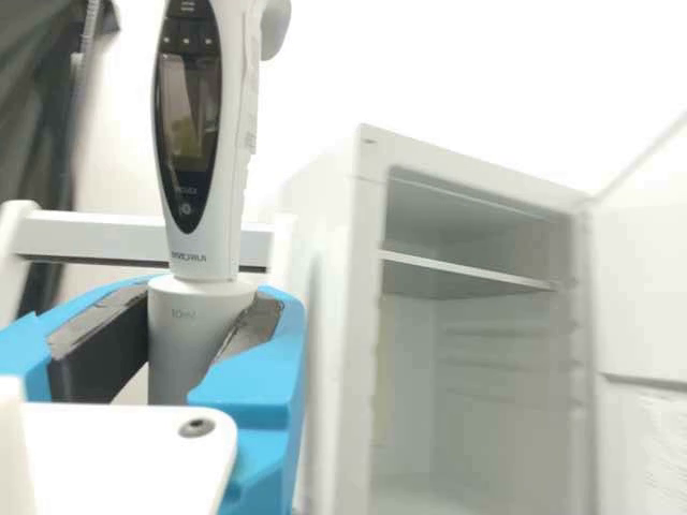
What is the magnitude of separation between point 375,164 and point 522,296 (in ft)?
0.993

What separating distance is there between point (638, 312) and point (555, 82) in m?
0.361

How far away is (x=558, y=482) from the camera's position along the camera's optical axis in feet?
1.755

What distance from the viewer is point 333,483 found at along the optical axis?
394mm

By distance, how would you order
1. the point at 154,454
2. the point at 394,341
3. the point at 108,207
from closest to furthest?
the point at 154,454
the point at 394,341
the point at 108,207

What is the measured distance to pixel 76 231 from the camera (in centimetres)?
46.9

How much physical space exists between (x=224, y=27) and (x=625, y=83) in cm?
60.9

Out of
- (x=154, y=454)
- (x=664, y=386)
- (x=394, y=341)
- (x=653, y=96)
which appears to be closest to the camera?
(x=154, y=454)

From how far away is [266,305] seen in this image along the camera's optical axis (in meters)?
0.120

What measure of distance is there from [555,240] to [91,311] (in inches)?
22.92

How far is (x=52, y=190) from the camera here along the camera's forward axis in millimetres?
1254

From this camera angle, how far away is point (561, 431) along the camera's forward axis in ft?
1.780

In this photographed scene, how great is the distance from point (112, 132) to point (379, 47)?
2.841 ft

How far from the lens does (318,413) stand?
1.409 feet

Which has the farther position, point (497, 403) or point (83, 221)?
point (497, 403)

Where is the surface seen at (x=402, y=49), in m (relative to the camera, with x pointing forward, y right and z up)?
(0.976, 0.112, 0.431)

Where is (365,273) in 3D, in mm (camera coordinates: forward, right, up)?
(431, 16, -15)

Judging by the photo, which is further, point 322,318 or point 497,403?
point 497,403

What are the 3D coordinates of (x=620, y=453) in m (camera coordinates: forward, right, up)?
(0.472, 0.272, -0.196)

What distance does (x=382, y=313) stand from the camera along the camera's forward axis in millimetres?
736

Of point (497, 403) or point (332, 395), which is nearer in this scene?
point (332, 395)

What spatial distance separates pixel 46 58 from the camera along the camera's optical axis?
56.71 inches

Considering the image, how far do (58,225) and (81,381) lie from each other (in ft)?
1.484
